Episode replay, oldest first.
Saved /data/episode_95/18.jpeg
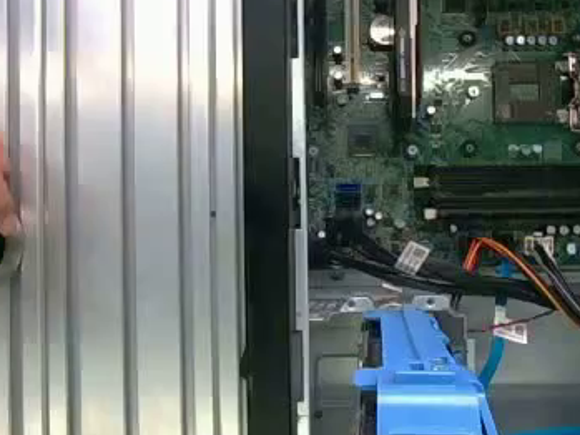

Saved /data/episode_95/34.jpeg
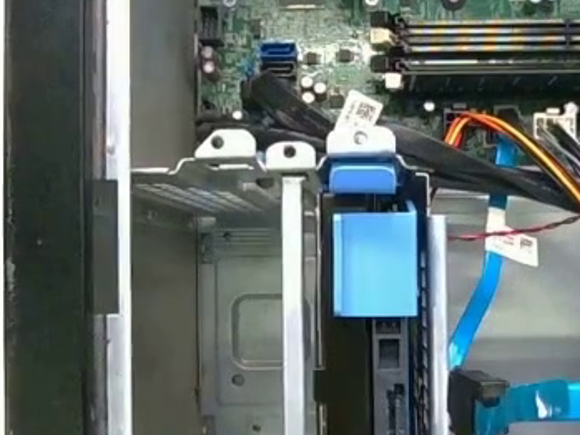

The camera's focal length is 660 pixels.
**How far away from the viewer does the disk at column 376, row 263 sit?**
0.165 m

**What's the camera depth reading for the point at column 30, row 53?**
0.161 m

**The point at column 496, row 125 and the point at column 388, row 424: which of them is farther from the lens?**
the point at column 496, row 125

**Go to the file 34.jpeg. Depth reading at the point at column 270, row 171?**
0.173 m

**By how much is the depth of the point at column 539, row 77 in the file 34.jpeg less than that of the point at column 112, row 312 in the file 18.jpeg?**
0.202 m

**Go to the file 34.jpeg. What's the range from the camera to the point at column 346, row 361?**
0.169 m

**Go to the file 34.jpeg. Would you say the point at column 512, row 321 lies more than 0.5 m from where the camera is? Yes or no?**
no

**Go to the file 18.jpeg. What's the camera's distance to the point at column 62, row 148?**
0.488 m

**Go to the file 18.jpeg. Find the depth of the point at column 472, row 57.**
0.442 m

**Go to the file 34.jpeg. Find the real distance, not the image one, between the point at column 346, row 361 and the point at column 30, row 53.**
0.105 m

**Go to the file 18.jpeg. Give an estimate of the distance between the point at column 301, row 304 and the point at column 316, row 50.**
0.218 m

